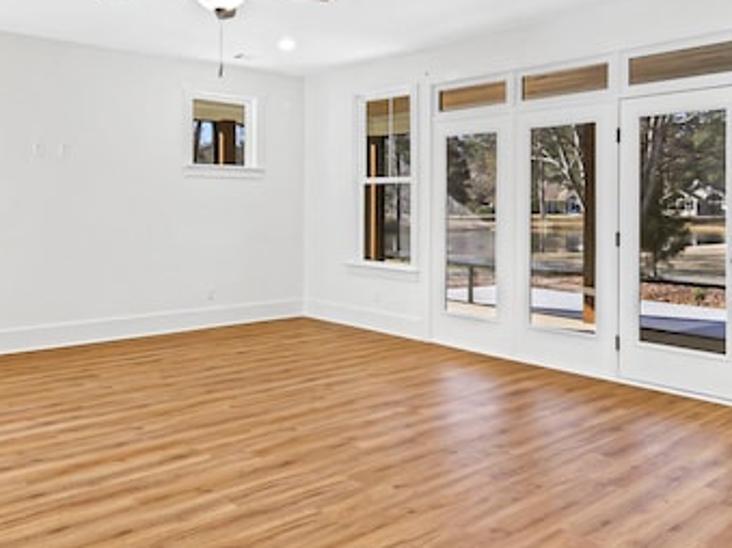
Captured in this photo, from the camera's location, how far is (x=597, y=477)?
3616 mm

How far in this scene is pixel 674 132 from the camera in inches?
201

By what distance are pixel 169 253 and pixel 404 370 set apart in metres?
2.75

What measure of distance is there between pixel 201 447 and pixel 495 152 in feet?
12.3

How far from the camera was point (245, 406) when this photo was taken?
14.8 ft

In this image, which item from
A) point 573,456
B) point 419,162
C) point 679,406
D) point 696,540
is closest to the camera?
point 696,540

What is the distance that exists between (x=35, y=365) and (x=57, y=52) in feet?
9.12

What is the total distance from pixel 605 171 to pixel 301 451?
10.5 feet

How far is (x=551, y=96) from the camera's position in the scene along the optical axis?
5.77 meters

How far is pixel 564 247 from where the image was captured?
5.79 metres

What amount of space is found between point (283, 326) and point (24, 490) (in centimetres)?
443

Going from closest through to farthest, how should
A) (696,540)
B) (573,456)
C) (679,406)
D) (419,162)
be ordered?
(696,540)
(573,456)
(679,406)
(419,162)

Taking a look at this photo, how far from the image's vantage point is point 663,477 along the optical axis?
12.0 ft

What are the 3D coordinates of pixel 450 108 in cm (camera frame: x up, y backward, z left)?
(154, -651, -75)

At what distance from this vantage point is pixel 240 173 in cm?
738

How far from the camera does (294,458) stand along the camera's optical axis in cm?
364

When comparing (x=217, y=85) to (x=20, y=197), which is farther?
(x=217, y=85)

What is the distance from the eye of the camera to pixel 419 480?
3460 mm

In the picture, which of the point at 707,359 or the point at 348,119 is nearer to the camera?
the point at 707,359

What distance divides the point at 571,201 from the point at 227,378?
298 cm

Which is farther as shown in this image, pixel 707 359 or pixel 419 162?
pixel 419 162

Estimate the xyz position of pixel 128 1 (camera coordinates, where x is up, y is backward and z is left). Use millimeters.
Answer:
(1990, -4752, 1728)

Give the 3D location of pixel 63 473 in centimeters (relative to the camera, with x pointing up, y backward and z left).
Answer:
(-96, -329, 146)
